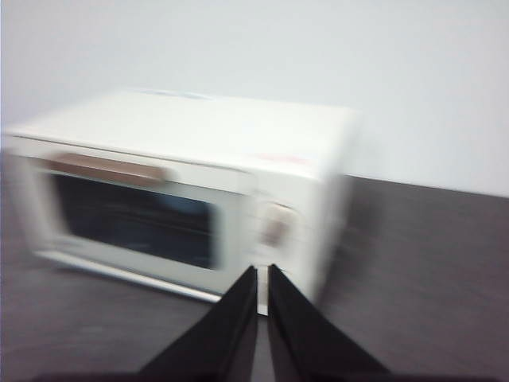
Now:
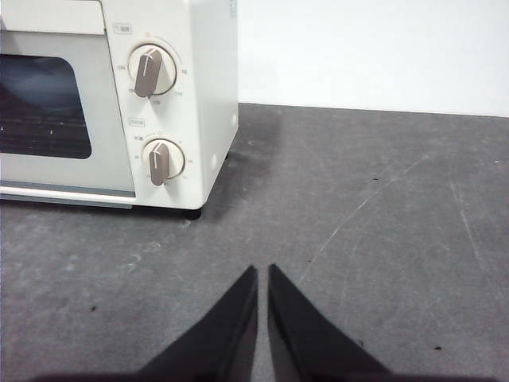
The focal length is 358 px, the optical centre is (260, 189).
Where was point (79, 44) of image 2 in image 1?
[225, 197]
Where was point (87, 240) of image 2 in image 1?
hidden
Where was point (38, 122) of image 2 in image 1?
[183, 240]
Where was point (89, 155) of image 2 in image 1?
[218, 269]
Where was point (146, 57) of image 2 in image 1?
[278, 220]
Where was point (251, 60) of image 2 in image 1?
[355, 137]
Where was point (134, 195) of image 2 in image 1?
hidden
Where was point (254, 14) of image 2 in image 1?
[363, 99]
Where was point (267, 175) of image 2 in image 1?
[365, 276]
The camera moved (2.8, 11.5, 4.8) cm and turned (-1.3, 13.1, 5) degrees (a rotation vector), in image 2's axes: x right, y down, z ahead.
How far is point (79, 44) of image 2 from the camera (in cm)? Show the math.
Same point in image 1: (225, 197)
Lens distortion: small
With the camera's turn undone = (225, 197) rotated by (1.3, -13.1, -5) degrees = (140, 196)
Shift in y = 196 - 44 = 152 px
Pixels from centre = 196 - 189 = 7 px
Depth = (focal length · move down - pixels from centre · move ahead) / shift = (358 · 11.5 - 7 · 4.8) / 152 = (4117 - 33.6) / 152 = 4083.4 / 152 = 26.9 cm
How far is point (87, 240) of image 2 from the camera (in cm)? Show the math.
Same point in image 1: hidden, so can't triangulate
Depth ≈ 33.2 cm
